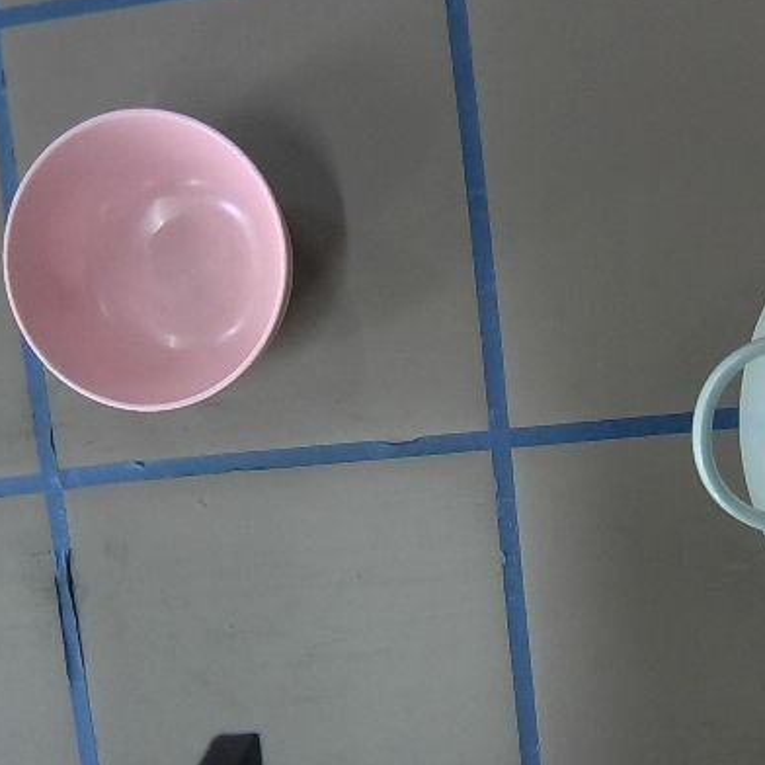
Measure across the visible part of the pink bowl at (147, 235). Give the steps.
True span ≈ 13.3 cm
Opposite edges: (147, 110), (147, 408)
Span in pixels = 408 − 110 = 298 px
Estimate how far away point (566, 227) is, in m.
0.434
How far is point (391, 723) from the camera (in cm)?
46.7
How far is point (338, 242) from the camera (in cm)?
44.7
